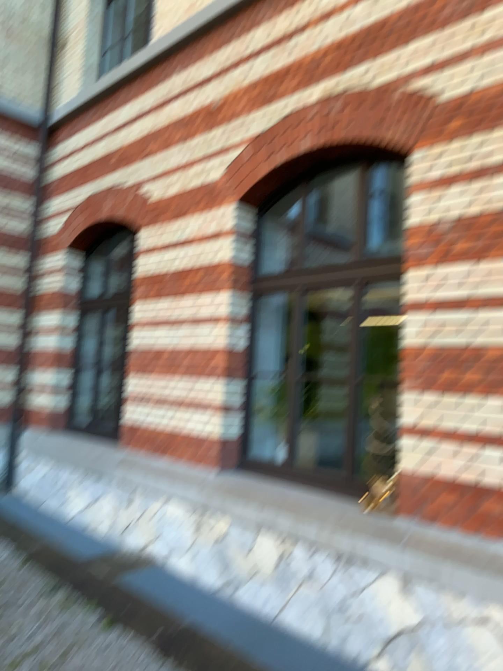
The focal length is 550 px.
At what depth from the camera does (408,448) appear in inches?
135

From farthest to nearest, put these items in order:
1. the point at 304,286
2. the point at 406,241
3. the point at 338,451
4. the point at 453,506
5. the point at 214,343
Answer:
the point at 214,343 > the point at 304,286 > the point at 338,451 > the point at 406,241 > the point at 453,506

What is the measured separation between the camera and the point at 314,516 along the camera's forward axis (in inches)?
152

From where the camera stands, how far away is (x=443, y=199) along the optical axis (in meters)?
3.45

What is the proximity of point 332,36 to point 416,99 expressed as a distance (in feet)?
3.46

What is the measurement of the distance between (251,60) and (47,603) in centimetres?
464

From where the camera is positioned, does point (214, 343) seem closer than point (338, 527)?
No

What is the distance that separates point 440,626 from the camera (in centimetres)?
307

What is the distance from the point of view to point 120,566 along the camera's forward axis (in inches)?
171

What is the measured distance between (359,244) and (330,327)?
671 millimetres

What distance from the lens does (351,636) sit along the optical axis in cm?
334

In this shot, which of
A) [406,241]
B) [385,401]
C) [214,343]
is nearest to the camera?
[406,241]

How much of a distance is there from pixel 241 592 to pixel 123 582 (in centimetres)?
92

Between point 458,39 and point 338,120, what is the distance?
38.1 inches

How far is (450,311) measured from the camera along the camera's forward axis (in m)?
3.32

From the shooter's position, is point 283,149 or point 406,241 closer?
point 406,241

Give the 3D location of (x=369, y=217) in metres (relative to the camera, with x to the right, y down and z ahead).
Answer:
(0.89, -0.83, 4.11)

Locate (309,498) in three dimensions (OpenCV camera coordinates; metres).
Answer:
(0.43, 1.24, 4.02)

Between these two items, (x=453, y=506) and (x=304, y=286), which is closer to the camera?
(x=453, y=506)

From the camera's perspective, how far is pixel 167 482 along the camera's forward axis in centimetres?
493

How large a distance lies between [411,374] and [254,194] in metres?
2.27

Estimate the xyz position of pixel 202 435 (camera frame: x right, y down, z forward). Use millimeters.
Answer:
(-428, 939, 4840)

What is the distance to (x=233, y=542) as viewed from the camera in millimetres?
4195
